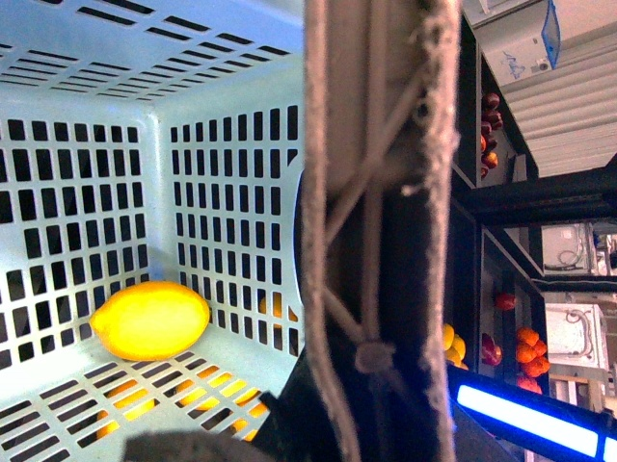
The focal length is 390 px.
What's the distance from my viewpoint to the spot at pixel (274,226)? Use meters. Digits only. 0.276
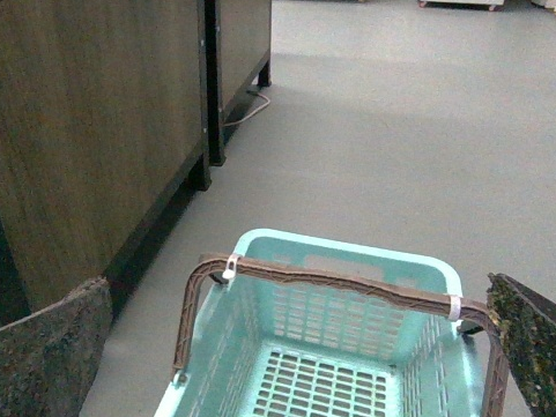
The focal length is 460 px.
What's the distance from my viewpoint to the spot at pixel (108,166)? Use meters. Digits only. 0.630
